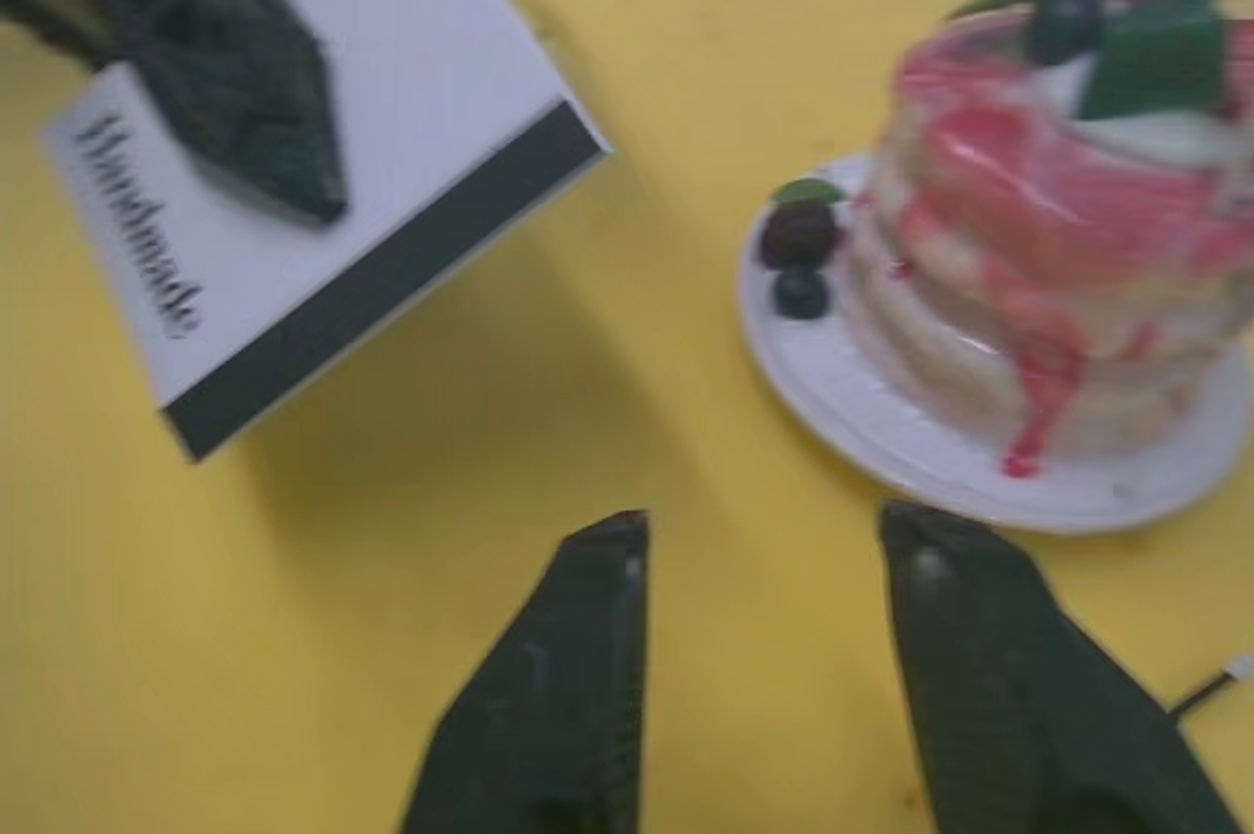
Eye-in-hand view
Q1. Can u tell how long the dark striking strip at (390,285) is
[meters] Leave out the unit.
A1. 0.081

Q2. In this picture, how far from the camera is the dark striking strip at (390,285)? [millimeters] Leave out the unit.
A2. 130

